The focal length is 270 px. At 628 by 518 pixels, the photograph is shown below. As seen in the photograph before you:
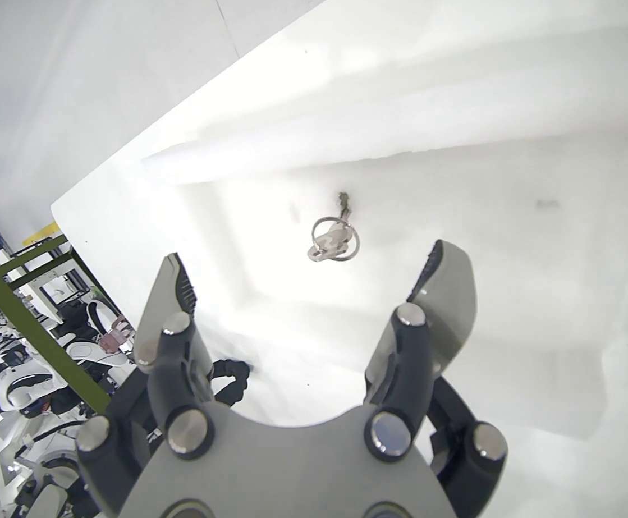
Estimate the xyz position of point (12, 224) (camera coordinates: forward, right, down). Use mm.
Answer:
(3186, -4157, -462)

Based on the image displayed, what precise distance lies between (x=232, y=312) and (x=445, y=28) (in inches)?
8.87

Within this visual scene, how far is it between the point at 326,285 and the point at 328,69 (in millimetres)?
133

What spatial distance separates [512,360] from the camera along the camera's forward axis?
14.9cm

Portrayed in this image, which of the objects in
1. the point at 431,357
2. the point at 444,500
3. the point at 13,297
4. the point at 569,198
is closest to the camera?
the point at 444,500

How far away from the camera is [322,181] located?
152mm

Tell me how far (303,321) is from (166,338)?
0.129m

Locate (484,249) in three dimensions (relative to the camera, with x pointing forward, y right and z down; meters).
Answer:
(0.132, 0.082, -0.005)

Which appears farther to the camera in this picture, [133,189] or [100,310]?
[100,310]

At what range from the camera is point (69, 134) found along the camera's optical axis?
4.432ft

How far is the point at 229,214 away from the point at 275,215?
0.040 metres

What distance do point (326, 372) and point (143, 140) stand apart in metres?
0.298

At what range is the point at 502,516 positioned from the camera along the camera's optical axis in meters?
0.291

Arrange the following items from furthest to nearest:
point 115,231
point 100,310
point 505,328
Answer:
1. point 100,310
2. point 115,231
3. point 505,328

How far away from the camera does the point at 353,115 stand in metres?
0.102

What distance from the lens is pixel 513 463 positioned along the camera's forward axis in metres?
0.233

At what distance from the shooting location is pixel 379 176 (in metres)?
0.135

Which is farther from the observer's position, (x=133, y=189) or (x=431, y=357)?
(x=133, y=189)

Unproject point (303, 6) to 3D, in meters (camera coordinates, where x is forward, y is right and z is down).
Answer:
(0.588, -0.024, -0.605)

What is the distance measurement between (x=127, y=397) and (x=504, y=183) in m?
0.159

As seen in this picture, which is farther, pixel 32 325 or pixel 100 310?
pixel 100 310

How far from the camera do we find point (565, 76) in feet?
0.221

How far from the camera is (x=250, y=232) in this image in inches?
8.14
